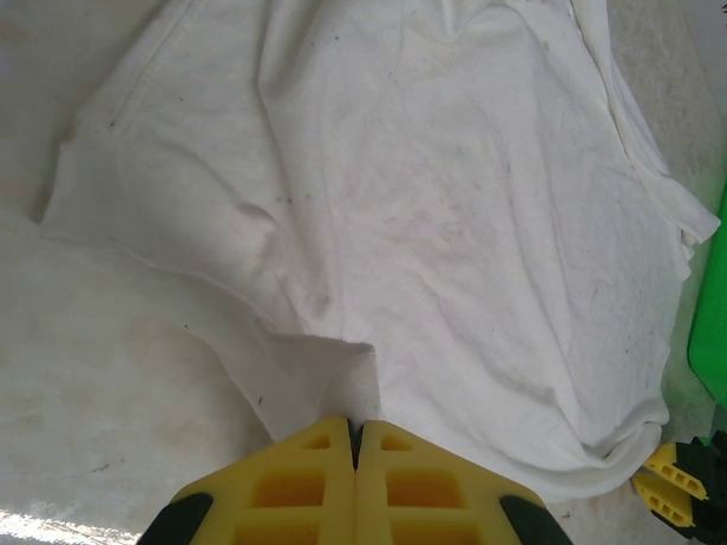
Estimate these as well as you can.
Between the spot at x=246, y=241 and the spot at x=606, y=507, the lens is nearest to the spot at x=246, y=241.
Between the spot at x=417, y=173 and the spot at x=526, y=164, the lens is nearest to the spot at x=417, y=173.
Between the spot at x=13, y=422 and the spot at x=273, y=179, the lens is nearest to the spot at x=13, y=422.
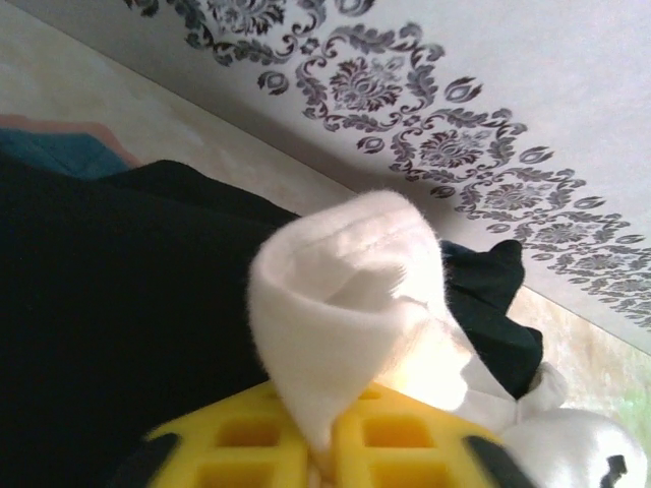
Between the spot at x=570, y=285 and the spot at x=312, y=75, the lens is nearest to the spot at x=312, y=75.
Between the spot at x=86, y=104 and the spot at x=281, y=162, the lens is nearest to the spot at x=86, y=104.
Between the spot at x=629, y=61 and the spot at x=455, y=171, the lens is nearest to the spot at x=629, y=61.
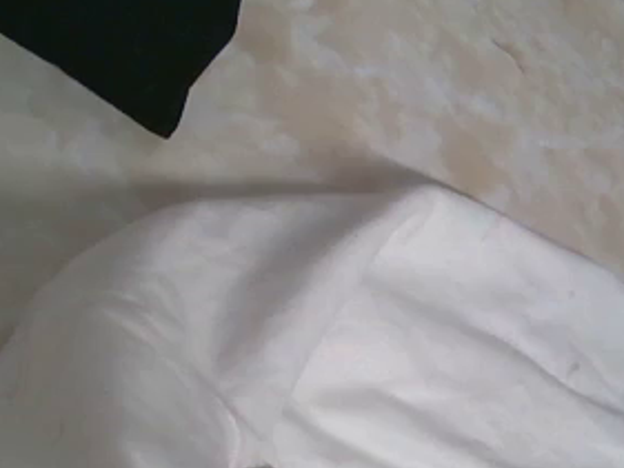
Between the spot at x=36, y=293 and the spot at x=420, y=131, the lens is nearest to the spot at x=36, y=293.
Between the spot at x=574, y=287 and the spot at x=280, y=249, the lens is nearest to the spot at x=280, y=249.
Between the spot at x=247, y=78 and the spot at x=283, y=225, the lens is nearest to the spot at x=283, y=225.
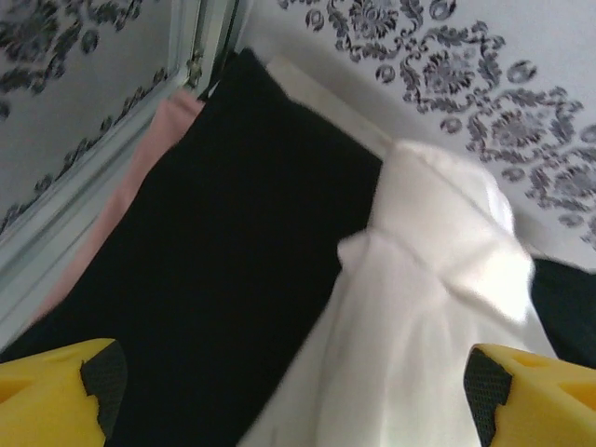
Between the spot at x=483, y=182 and the spot at x=331, y=20, the lens is nearest to the spot at x=483, y=182.
Between the spot at x=64, y=73 and the spot at x=586, y=268, the lens is nearest to the spot at x=64, y=73.
Between the spot at x=494, y=302 and the spot at x=521, y=388, the lens is nearest to the spot at x=521, y=388.
